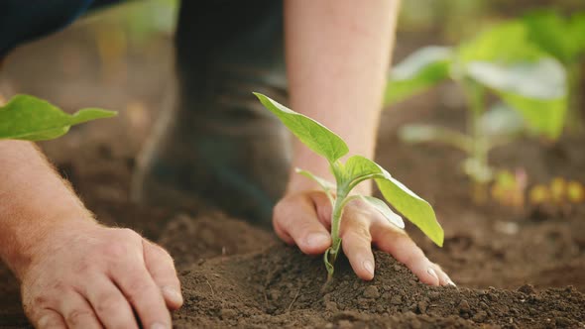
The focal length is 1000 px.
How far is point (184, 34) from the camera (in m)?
1.06
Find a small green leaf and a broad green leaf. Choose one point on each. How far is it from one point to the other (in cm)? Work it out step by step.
Small green leaf: at (398, 196), depth ≈ 69.8 cm
Broad green leaf: at (528, 90), depth ≈ 113.1 cm
Gap in the image plane ≈ 22.1 cm
Depth gap = 113.1 - 69.8 = 43.3 cm
Distance = √(gap in the image plane² + depth gap²) = √(22.1² + 43.3²) = 48.6 cm
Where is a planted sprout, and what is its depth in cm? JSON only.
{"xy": [353, 178], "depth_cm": 69.7}
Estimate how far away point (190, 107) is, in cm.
107.1
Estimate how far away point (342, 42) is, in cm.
82.9
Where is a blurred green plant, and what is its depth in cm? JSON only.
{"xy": [482, 76], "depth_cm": 115.8}
